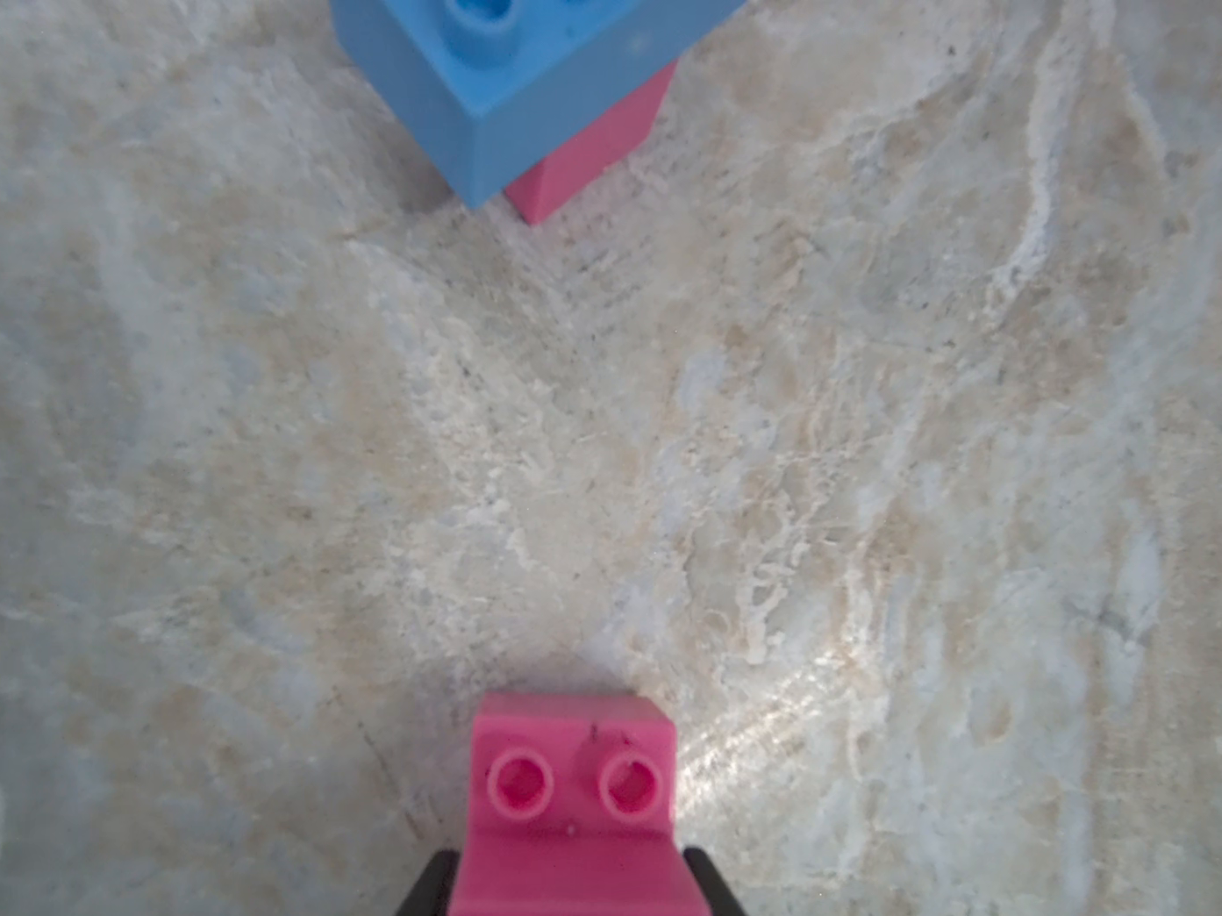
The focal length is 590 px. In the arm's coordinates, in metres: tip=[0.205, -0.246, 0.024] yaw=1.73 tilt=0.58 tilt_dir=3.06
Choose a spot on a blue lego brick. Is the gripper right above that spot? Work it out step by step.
Blue lego brick: at (515, 98)
Going straight down, the gripper lands at: (572, 869)
Gap right in the picture ≈ -0.011 m
Gap up in the picture ≈ 0.101 m
Picture right, in the arm's axes = (cos(yaw), sin(yaw)) = (cos(1.73), sin(1.73)) = (-0.159, 0.987)
Picture up, in the arm's axes = (-sin(yaw), cos(yaw)) = (-0.987, -0.159)
Move = gap right × picture right + gap up × picture up = -0.011 × (-0.159, 0.987) + 0.101 × (-0.987, -0.159) = (-0.098, -0.027) m
Goal = tip + move = (0.205, -0.246) + (-0.098, -0.027) = (0.107, -0.273) m
Distance to move = √((-0.098)² + (-0.027)²) = 0.102 m
Lined up (within 0.02 m)? 0.102 ≥ 0.02, so no
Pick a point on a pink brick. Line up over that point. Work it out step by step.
Pink brick: at (594, 151)
Going straight down, the gripper lands at: (572, 869)
Gap right in the picture ≈ 0.006 m
Gap up in the picture ≈ 0.117 m
Picture right, in the arm's axes = (cos(yaw), sin(yaw)) = (cos(1.73), sin(1.73)) = (-0.159, 0.987)
Picture up, in the arm's axes = (-sin(yaw), cos(yaw)) = (-0.987, -0.159)
Move = gap right × picture right + gap up × picture up = 0.006 × (-0.159, 0.987) + 0.117 × (-0.987, -0.159) = (-0.116, -0.013) m
Goal = tip + move = (0.205, -0.246) + (-0.116, -0.013) = (0.089, -0.259) m
Distance to move = √((-0.116)² + (-0.013)²) = 0.117 m
Lined up already (within 0.02 m)? 0.117 ≥ 0.02, so no
